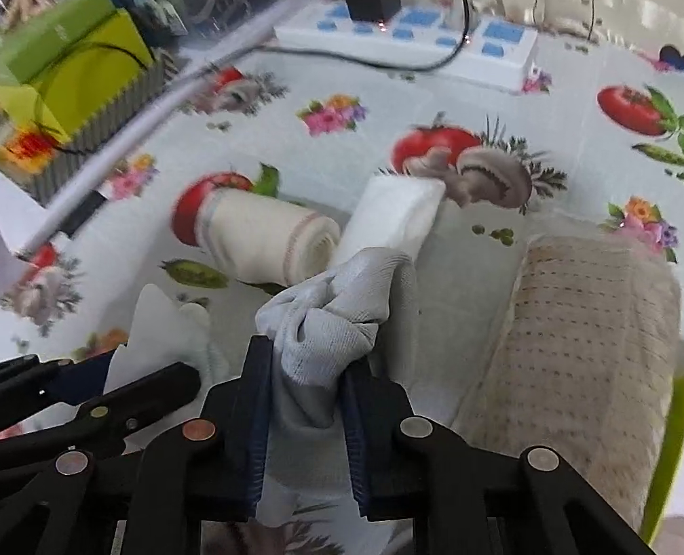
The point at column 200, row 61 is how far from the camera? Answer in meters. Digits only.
0.423
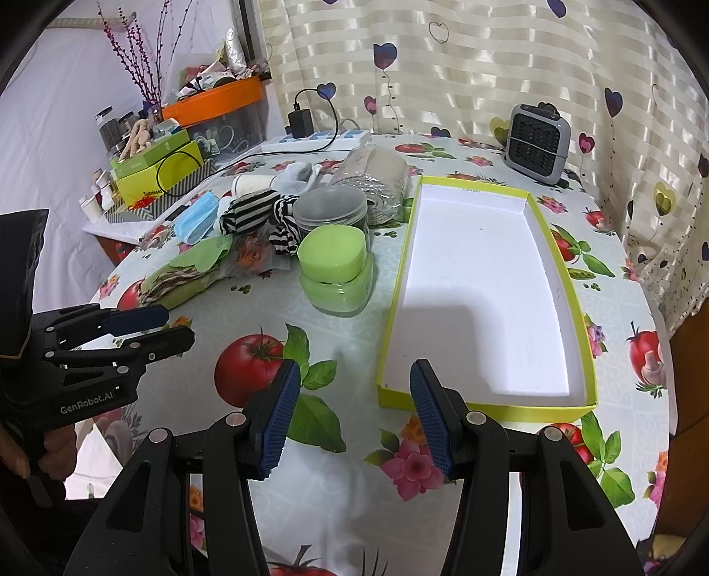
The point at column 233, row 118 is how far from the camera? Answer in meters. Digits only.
0.568
